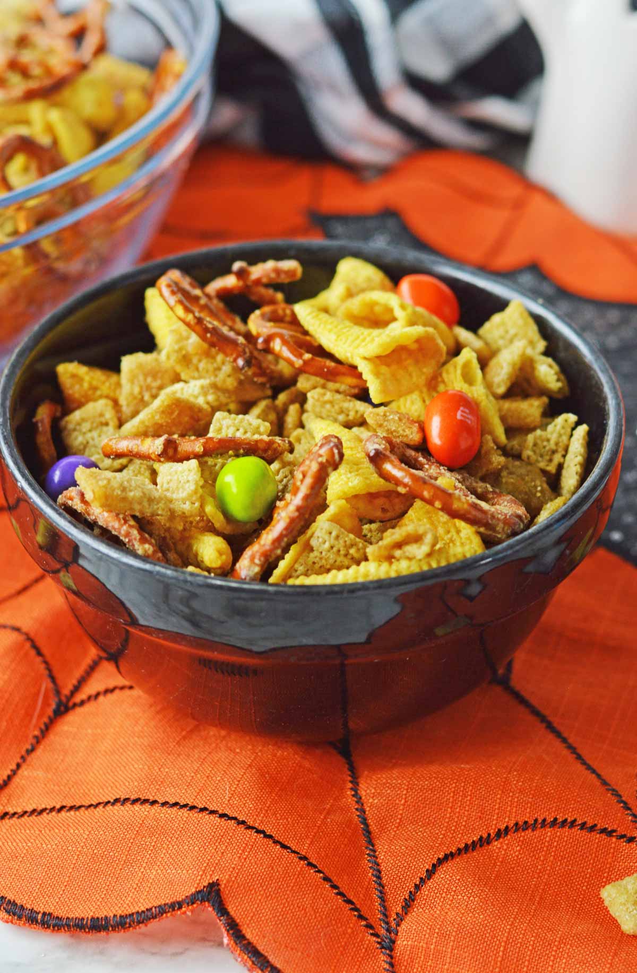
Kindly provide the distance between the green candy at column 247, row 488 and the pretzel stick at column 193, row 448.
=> 0.02 meters
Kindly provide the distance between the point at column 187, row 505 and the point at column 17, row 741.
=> 0.08 meters
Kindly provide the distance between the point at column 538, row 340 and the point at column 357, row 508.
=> 0.08 meters
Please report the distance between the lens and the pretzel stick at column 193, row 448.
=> 0.35 meters
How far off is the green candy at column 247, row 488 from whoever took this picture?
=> 0.34 meters
